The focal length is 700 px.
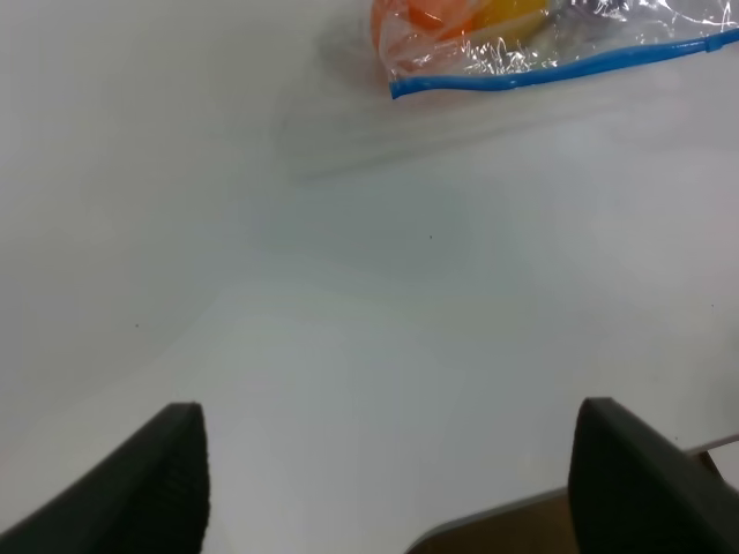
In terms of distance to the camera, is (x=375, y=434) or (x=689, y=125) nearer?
(x=375, y=434)

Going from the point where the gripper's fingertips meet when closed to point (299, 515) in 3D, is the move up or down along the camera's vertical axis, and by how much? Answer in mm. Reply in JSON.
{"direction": "down", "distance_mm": 88}

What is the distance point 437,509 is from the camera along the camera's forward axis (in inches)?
14.22

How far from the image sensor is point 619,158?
0.528 m

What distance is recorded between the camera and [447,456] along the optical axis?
37.9 cm

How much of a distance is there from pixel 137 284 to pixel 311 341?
0.384 feet

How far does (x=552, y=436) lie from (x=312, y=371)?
0.459ft

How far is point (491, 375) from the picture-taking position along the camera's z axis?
0.410m

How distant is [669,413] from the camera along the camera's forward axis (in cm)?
40.0

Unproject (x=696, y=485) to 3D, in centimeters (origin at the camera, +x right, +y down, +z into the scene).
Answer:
(4.2, 2.7, 9.3)

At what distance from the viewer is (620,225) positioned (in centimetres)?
48.7

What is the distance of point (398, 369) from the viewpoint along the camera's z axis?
410 mm

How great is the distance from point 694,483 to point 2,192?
1.636 ft

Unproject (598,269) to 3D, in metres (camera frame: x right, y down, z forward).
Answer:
(0.146, -0.008, 0.462)

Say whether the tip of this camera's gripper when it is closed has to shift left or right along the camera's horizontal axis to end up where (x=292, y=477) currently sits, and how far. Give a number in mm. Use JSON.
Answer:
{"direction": "left", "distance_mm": 47}

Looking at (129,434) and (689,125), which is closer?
(129,434)

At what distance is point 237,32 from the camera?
1.995 feet

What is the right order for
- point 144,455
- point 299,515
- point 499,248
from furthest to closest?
1. point 499,248
2. point 299,515
3. point 144,455

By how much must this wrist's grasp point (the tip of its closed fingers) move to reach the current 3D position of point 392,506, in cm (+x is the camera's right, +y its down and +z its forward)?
(0.5, 8.5, 23.7)

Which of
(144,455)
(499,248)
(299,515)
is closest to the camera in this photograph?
(144,455)

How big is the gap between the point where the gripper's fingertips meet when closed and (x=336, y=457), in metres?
0.261

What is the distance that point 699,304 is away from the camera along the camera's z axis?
44.8cm

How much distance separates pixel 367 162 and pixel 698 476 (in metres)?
0.438

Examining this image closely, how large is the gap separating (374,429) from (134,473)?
299 millimetres

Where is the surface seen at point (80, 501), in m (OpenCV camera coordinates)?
(-0.037, 0.028, 0.089)

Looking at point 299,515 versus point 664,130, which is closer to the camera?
point 299,515

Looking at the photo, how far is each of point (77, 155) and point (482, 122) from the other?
301 millimetres
